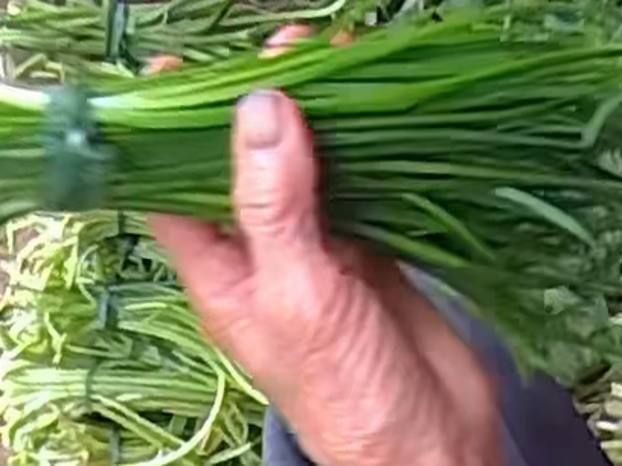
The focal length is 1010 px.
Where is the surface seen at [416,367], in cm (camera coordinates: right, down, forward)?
(2.8, 3.6, 26.8)

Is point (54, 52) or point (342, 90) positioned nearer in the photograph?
point (342, 90)

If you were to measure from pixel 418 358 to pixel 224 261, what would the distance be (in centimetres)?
6.2

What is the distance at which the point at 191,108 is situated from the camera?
265 mm

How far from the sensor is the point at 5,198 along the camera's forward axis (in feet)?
0.861

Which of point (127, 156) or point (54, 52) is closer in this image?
point (127, 156)

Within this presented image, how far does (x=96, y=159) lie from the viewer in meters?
0.255

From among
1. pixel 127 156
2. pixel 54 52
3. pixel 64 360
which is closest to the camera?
pixel 127 156

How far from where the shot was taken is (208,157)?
268 mm

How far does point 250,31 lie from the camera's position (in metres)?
0.746

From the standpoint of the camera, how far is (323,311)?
0.837 ft

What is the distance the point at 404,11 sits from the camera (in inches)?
49.13

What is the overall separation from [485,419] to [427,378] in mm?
25

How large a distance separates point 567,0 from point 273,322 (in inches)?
39.76

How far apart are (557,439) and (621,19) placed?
0.757 m

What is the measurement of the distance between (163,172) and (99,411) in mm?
545

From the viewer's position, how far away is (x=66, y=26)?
0.708 m

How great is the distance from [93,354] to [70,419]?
0.054m

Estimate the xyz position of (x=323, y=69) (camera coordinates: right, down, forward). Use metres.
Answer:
(0.003, -0.045, 0.278)

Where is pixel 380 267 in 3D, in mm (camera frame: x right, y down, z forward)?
(22, 11, 318)

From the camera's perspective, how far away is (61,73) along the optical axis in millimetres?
718

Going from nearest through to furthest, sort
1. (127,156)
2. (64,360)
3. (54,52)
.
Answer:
(127,156) → (54,52) → (64,360)
